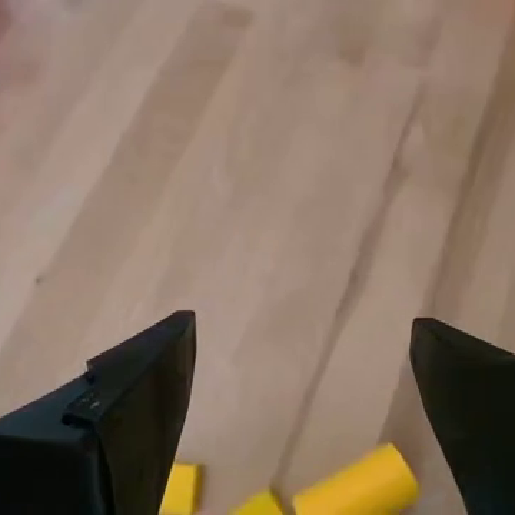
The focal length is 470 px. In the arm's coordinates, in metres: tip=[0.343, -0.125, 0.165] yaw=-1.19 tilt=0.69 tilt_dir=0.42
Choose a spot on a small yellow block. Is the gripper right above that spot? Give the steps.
Small yellow block: at (180, 495)
Where the gripper would land: (294, 394)
Error right in the picture ≈ -0.061 m
Error up in the picture ≈ -0.052 m
Picture right, in the arm's axes = (cos(yaw), sin(yaw)) = (cos(-1.19), sin(-1.19)) = (0.372, -0.928)
Picture up, in the arm's axes = (-sin(yaw), cos(yaw)) = (0.928, 0.372)
Move = error right · picture right + error up · picture up = -0.061 · (0.372, -0.928) + (-0.052) · (0.928, 0.372) = (-0.071, 0.037) m
Goal = tip + move = (0.343, -0.125) + (-0.071, 0.037) = (0.272, -0.088) m
Length of the move = √((-0.071)² + 0.037²) = 0.080 m
Lined up (within 0.02 m)? 0.080 ≥ 0.02, so no
